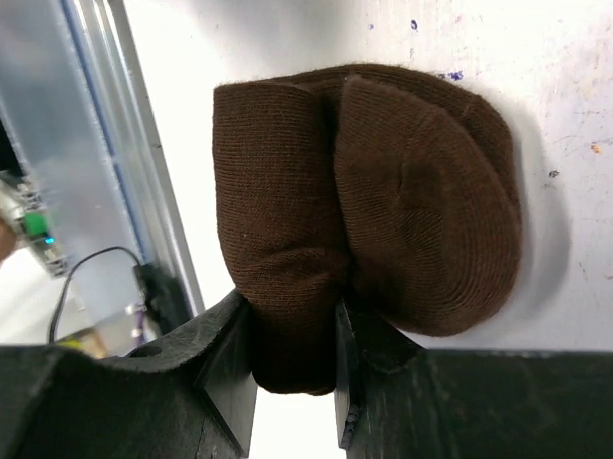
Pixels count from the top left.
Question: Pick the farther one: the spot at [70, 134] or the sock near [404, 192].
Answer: spot at [70, 134]

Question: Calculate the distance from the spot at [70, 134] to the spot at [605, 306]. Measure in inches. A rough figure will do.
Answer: 16

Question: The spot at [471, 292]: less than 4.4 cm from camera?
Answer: No

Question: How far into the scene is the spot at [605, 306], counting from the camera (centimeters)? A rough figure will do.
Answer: 9

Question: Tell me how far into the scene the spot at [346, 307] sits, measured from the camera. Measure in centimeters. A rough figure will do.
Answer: 10

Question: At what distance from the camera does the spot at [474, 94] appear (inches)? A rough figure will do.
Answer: 3

